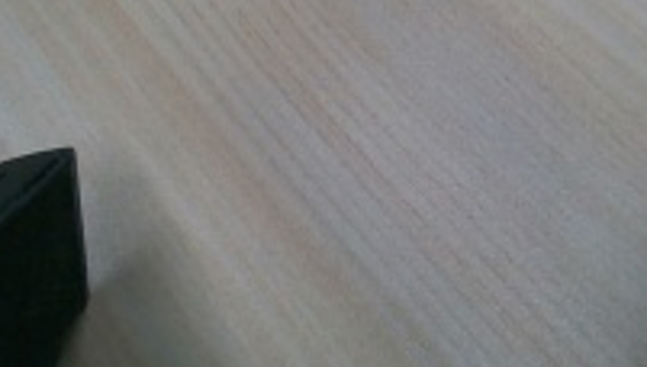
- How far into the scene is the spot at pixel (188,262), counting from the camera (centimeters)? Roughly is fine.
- 10 cm
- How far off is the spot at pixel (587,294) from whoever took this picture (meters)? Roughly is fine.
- 0.10 m
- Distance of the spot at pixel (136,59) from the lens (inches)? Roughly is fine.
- 5 in
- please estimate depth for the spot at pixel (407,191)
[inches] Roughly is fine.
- 4 in
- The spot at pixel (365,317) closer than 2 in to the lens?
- no
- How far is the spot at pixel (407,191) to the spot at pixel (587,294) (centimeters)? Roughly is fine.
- 3 cm
